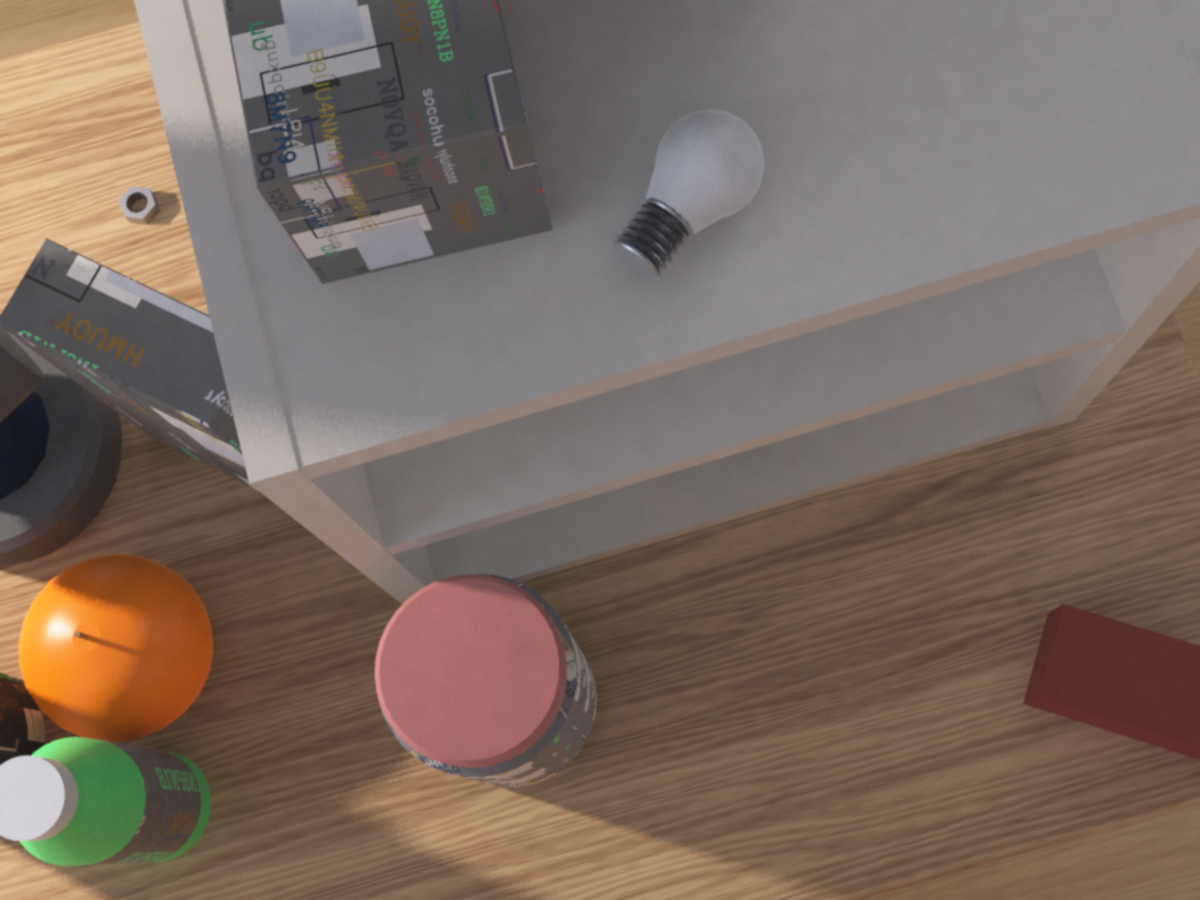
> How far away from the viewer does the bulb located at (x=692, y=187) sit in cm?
About 45.2 cm.
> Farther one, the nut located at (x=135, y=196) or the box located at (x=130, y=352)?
The nut.
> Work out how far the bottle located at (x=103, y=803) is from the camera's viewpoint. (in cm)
About 60.9 cm.
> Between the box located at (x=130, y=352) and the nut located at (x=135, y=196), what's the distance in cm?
About 23.2 cm.
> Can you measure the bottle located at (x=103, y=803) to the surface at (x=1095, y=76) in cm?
About 43.5 cm.
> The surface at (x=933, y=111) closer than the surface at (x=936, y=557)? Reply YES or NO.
YES.
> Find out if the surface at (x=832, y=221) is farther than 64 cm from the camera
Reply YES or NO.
NO.
